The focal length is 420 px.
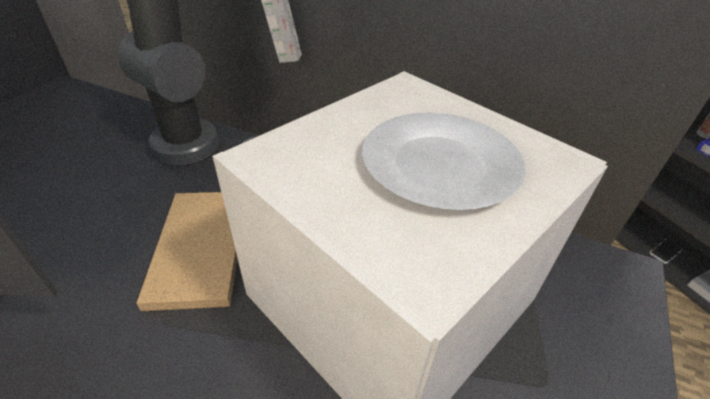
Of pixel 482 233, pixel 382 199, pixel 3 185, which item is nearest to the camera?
pixel 482 233

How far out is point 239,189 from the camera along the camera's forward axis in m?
0.448

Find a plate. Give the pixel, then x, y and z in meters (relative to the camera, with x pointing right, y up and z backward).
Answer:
[444, 161], at (0.099, 0.043, -0.462)

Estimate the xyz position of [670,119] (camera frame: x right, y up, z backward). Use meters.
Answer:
(0.625, 0.159, -0.826)

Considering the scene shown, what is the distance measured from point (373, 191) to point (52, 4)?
1.485 meters

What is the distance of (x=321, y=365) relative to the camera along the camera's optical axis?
526mm

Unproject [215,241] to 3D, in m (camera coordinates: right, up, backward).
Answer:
(-0.228, -0.070, -0.685)

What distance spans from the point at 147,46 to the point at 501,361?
2.500 ft

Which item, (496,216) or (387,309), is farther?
(496,216)

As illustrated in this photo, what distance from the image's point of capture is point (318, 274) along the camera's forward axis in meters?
0.397

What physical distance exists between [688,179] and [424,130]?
1777 mm

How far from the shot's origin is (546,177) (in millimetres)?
452

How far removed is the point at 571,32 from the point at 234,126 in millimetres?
1014

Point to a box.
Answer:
(192, 256)

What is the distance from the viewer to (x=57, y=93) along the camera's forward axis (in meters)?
1.068

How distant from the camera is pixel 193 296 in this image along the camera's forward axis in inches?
23.86

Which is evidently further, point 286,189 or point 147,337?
point 147,337

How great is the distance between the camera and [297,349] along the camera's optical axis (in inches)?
22.52

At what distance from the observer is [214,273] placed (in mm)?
637
